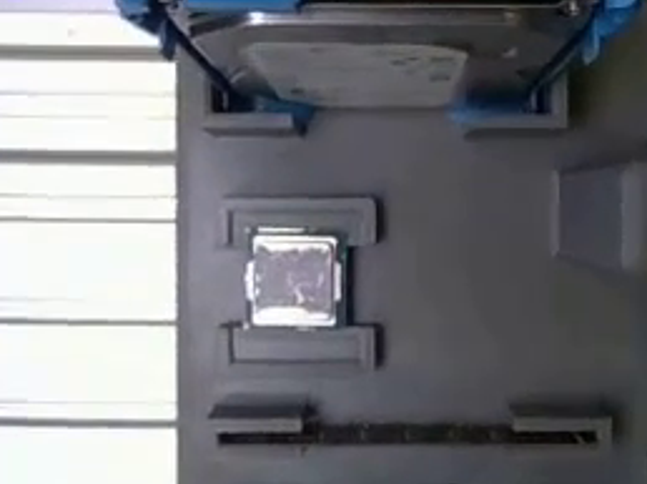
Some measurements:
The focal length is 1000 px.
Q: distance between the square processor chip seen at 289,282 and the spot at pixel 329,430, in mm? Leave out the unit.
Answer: 58
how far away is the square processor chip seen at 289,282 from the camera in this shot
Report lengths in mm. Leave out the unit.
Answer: 358
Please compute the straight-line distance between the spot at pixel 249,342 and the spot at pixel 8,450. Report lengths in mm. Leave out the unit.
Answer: 106
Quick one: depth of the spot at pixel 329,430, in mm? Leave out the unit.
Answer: 368
